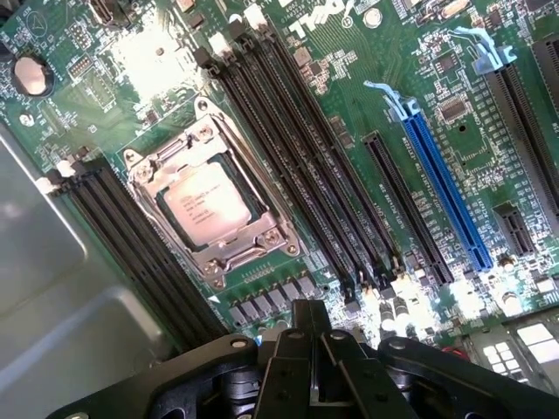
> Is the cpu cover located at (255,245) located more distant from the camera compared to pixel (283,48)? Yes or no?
Yes.
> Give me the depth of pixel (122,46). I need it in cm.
Pixel (122,46) sits 18.1cm from the camera.
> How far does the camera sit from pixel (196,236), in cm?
The z-distance from the camera to pixel (196,236) is 20.3cm.
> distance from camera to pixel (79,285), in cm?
Along the camera's viewing axis, pixel (79,285) is 21.0cm out.
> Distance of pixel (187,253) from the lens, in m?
Pixel (187,253) lies at roughly 0.215m from the camera.
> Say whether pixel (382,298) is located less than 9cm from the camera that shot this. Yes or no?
No.
